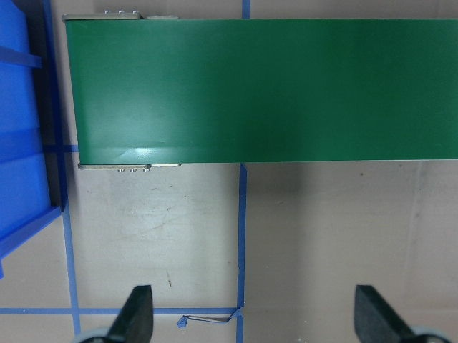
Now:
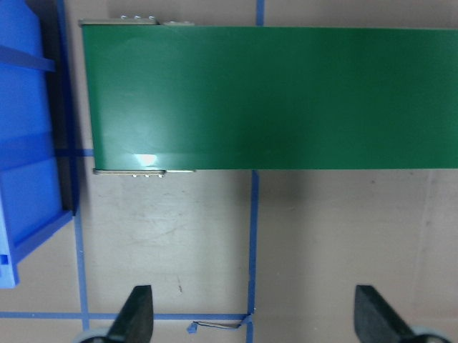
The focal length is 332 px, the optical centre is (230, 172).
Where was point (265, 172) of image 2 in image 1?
[254, 166]
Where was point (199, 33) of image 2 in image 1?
[182, 27]
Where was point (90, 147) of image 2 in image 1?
[77, 143]
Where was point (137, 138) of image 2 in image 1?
[121, 133]
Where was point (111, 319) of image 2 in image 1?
[103, 314]
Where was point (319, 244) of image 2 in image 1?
[308, 238]
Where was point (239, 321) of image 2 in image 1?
[229, 315]
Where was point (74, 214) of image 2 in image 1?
[62, 209]
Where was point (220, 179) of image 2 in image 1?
[208, 173]
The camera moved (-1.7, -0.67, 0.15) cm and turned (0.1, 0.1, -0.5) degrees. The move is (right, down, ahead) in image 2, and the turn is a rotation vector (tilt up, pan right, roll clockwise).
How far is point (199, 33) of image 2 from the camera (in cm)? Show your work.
Same point in image 1: (182, 27)
Lens distortion: small
With the camera's turn undone = (182, 27) rotated by (-0.1, -0.1, 0.5) degrees = (183, 27)
Parallax in x = 183 - 199 = -16 px
Pixels from centre = 183 - 230 = -47 px
Depth = (focal length × move right - pixels from centre × move ahead) / parallax = (332 × (-1.7) - (-47) × 0.15) / (-16) = (-564.4 - (-7.05)) / (-16) = -557.35 / (-16) = 34.8 cm
